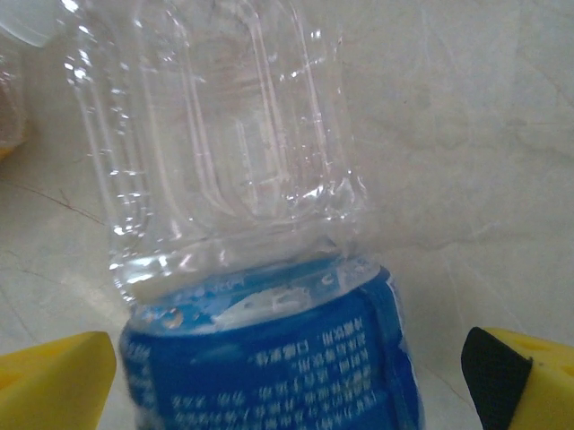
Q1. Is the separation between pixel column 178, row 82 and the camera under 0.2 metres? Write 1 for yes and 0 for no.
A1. 1

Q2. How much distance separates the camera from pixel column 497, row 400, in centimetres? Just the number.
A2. 7.9

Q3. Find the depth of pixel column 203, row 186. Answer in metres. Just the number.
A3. 0.121

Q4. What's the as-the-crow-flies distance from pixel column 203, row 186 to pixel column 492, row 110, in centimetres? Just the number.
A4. 9.7

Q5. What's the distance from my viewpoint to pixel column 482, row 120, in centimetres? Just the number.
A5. 11.0

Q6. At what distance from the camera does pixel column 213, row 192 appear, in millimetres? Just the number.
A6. 120

